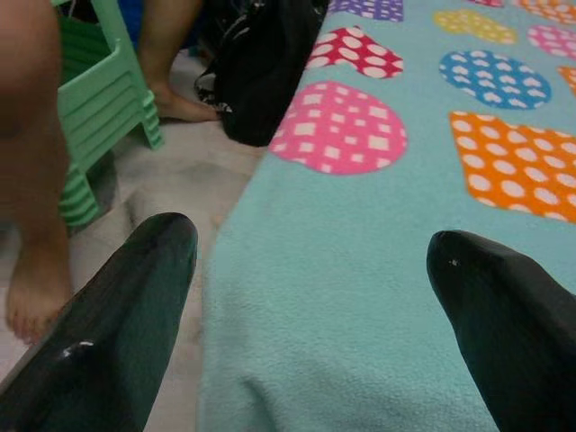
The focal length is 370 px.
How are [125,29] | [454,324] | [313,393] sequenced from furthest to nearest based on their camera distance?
1. [125,29]
2. [313,393]
3. [454,324]

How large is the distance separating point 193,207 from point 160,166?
153 millimetres

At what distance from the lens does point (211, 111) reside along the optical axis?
100.6 cm

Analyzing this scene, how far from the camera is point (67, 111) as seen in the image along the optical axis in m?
0.623

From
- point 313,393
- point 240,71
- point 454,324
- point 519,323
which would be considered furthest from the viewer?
point 240,71

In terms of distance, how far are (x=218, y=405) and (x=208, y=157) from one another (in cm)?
78.1

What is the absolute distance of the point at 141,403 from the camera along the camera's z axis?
68 mm

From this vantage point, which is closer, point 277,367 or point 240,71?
point 277,367

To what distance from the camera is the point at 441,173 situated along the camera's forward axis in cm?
30.6

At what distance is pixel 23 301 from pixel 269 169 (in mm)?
554

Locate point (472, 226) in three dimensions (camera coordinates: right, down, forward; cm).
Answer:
(13.2, 0.7, 26.7)

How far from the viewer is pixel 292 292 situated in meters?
0.211

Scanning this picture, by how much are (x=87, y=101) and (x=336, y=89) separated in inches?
19.98

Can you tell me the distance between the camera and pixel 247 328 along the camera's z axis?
19.8 centimetres

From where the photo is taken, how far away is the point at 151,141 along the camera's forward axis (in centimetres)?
88.1

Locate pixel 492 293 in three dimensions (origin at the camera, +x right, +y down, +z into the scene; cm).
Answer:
(3.9, 1.5, 7.2)

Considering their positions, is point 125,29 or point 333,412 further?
point 125,29

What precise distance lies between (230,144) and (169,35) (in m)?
0.285

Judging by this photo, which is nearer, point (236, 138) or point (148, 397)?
point (148, 397)

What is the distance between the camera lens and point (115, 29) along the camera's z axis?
694 mm

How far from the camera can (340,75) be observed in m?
0.398

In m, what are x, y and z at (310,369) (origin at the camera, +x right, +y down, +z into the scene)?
(0.009, 0.078, 0.188)

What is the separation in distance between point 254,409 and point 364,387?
0.190 feet
